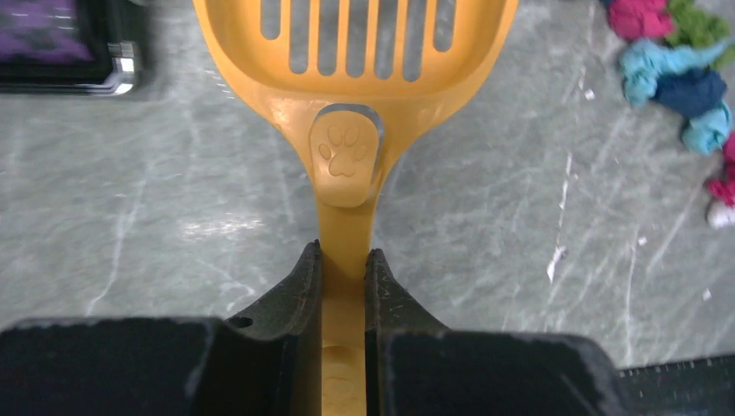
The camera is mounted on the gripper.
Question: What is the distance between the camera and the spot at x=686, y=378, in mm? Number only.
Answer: 380

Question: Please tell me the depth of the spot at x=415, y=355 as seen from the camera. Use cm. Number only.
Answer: 3.4

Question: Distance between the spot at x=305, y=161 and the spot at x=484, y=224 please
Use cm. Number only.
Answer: 19.9

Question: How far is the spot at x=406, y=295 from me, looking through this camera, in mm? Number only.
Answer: 99

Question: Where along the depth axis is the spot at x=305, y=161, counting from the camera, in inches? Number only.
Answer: 4.9

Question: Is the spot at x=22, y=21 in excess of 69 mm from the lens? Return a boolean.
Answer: True

